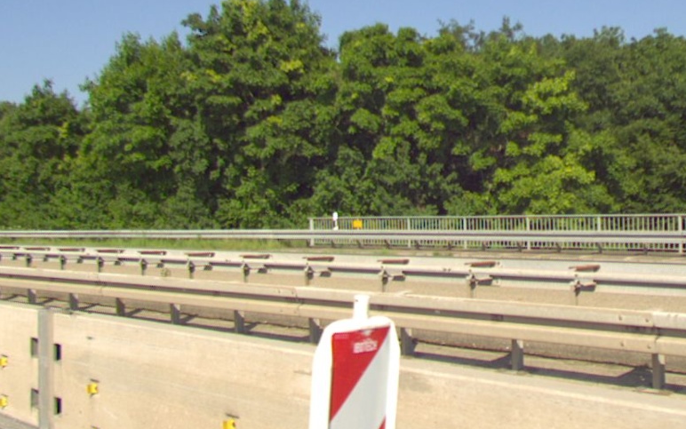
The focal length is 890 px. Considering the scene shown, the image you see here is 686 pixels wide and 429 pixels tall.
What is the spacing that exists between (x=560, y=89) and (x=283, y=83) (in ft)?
36.5

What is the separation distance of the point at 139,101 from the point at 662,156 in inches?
929

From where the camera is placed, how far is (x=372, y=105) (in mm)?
34447

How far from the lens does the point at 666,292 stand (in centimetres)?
814

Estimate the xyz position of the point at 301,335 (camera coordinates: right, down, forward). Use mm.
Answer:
(-440, 1316, 10055)

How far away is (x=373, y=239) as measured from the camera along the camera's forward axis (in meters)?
28.8

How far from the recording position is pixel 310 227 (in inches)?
1421

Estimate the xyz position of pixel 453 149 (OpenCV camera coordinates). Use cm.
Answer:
(412, -232, 3251)

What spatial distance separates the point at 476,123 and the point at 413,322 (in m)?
30.1

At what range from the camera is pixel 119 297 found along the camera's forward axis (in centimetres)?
1157

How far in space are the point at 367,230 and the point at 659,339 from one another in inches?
1116

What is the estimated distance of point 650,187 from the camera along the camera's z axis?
145ft

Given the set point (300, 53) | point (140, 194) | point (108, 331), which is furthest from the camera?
point (140, 194)

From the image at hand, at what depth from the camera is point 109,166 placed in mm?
47567

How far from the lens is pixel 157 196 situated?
4231 centimetres

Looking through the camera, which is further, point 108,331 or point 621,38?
point 621,38

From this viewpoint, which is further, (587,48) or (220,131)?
(587,48)

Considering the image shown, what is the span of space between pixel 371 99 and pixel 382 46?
2065 millimetres

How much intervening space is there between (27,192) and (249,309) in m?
47.1

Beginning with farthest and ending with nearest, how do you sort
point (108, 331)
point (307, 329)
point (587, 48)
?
point (587, 48) > point (108, 331) > point (307, 329)

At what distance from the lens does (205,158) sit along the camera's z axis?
127 ft

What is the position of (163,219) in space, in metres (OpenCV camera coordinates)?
(-8.18, 0.22, 42.26)

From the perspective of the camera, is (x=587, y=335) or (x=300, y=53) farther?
(x=300, y=53)
